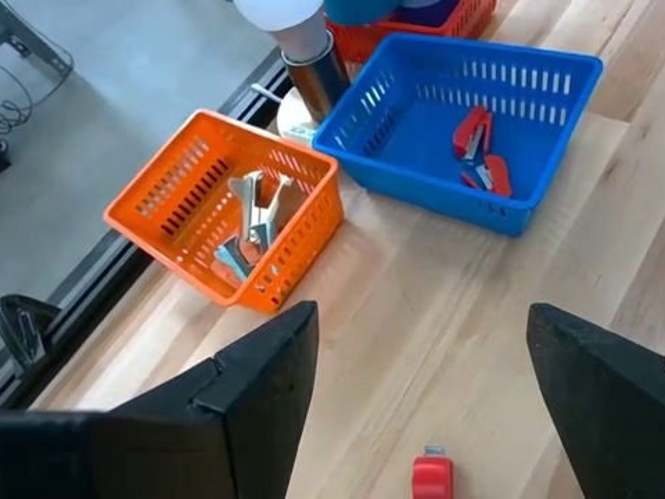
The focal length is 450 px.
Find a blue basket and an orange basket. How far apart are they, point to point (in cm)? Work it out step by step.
Blue basket: pixel (431, 75), depth ~ 33.6 cm
Orange basket: pixel (173, 212), depth ~ 36.1 cm
Difference across the image ~ 22.9 cm
Depth difference = 36.1 - 33.6 = 2.5 cm
Total distance = sqrt(difference across the image**2 + depth difference**2) = sqrt(22.9**2 + 2.5**2) = 23.0 cm
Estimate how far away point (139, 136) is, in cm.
200.6
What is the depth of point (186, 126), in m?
0.347
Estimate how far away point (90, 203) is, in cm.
186.8
